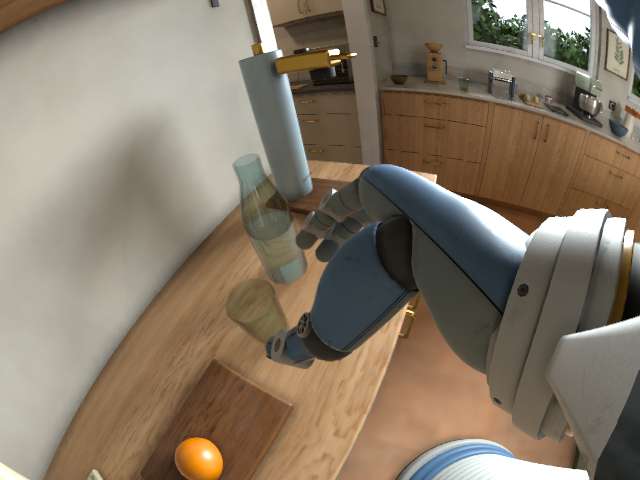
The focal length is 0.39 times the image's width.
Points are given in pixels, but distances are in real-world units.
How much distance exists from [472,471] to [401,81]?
211.5 cm

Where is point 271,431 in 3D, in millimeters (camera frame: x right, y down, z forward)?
(-62, 245, 252)

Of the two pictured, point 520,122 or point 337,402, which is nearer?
point 337,402

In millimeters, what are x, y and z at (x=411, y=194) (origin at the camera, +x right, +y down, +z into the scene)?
(47, -23, 121)

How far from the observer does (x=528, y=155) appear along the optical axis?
128.8 centimetres

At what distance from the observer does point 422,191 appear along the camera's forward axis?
11.8 centimetres

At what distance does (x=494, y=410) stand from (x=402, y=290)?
1313 millimetres

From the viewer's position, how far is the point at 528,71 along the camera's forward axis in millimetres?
1215

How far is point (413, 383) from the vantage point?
3.329 ft

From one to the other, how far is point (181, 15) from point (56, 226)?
49.2 cm

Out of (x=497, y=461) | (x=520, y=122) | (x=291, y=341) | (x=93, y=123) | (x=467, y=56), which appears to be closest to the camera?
(x=291, y=341)

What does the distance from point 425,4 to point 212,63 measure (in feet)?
6.639

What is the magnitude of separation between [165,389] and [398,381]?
41.69 inches

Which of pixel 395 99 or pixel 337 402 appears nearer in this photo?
pixel 337 402

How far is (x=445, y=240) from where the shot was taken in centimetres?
8.7

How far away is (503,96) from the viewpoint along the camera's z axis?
1.224 meters

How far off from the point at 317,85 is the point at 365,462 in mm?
2523

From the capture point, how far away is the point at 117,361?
35.5cm

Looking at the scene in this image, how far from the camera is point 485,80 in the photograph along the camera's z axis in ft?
4.865

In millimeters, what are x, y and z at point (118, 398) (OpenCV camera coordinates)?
(-381, 300, 296)

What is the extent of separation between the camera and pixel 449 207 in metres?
0.097

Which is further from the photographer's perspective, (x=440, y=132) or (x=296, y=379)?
(x=440, y=132)

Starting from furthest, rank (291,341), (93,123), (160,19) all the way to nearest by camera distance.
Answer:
(160,19), (93,123), (291,341)
